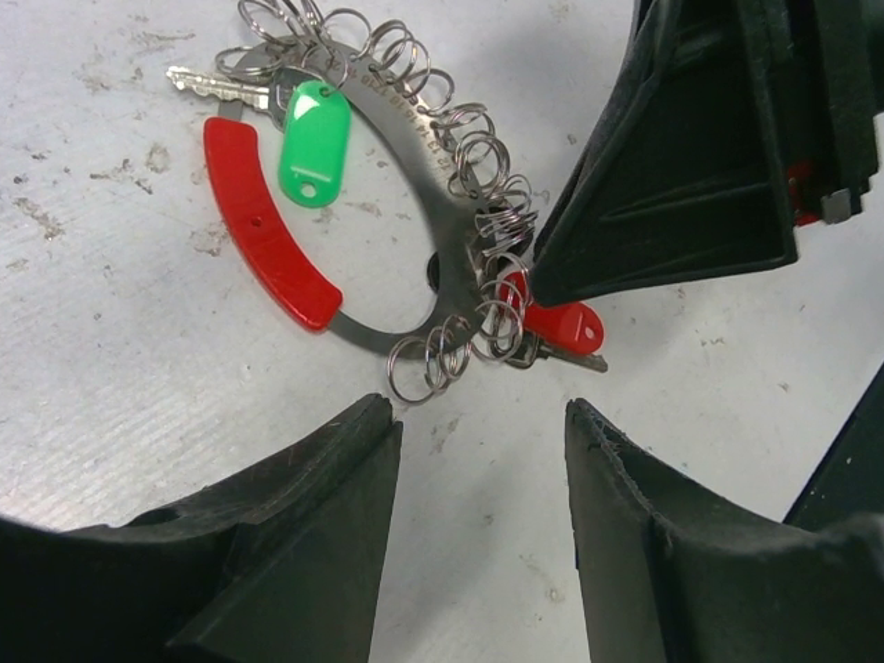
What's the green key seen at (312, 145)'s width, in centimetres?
2.1 centimetres

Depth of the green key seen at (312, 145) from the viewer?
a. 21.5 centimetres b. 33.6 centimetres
a.

